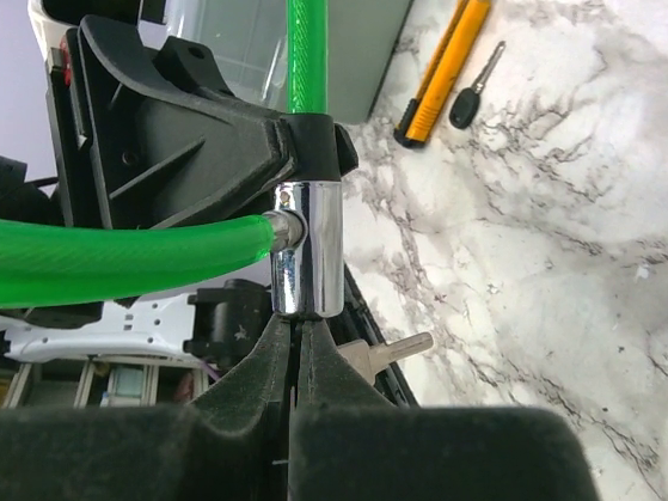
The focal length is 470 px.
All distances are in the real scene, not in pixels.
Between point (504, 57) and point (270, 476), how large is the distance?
0.328 meters

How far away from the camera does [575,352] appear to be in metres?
0.235

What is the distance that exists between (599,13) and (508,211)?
11.4 cm

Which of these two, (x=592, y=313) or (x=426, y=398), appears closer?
(x=592, y=313)

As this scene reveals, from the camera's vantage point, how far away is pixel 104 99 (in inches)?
6.99

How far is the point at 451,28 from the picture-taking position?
358mm

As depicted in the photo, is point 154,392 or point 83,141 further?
point 154,392

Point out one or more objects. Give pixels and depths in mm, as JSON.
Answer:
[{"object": "dark-headed key", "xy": [464, 107], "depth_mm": 346}]

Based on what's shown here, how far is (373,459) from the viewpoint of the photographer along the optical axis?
3.1 cm

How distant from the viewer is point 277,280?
13.4cm

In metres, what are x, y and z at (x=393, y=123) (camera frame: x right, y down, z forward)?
(0.058, -0.123, 0.462)

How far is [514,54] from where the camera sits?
31.1 cm

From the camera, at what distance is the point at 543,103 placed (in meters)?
0.280

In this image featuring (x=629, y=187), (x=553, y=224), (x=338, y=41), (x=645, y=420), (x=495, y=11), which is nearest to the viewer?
(x=645, y=420)

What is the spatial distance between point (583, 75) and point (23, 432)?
293 mm

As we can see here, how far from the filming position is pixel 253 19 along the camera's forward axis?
42.7 centimetres

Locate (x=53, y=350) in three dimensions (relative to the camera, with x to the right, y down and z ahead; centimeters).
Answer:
(-27.7, 9.9, 44.9)

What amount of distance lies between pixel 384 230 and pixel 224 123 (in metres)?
0.319
